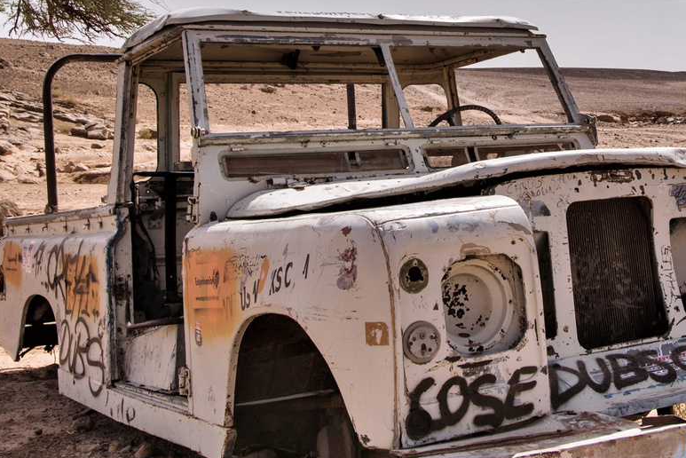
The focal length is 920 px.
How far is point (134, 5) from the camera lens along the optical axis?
21.4 m

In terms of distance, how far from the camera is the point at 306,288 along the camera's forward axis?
2.91 meters

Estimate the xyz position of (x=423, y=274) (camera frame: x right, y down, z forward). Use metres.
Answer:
(0.24, 0.13, 2.71)

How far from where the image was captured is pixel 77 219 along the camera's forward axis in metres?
4.95

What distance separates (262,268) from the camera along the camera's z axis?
316cm

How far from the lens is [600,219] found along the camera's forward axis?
3287 mm

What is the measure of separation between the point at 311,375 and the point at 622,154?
1407 millimetres

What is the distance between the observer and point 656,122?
26682 millimetres

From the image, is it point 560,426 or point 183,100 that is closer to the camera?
point 560,426

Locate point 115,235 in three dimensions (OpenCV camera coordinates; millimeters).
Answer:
(-1012, 19, 4418)

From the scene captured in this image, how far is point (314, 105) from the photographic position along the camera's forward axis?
28.1 ft

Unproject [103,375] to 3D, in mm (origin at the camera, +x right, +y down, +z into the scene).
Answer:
(-1084, 665, 4583)

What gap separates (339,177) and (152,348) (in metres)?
1.16

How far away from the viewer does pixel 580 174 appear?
3.18 meters

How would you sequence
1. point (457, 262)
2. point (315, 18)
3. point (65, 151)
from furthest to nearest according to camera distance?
point (65, 151)
point (315, 18)
point (457, 262)

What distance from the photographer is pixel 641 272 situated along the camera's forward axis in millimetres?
3351

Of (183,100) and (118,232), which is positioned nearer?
(118,232)

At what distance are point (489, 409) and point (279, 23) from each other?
2.23 m

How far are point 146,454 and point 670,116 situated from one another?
89.9 ft

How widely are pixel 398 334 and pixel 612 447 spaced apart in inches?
27.0

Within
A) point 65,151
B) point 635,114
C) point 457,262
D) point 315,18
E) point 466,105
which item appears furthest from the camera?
point 635,114

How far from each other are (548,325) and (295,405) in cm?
105
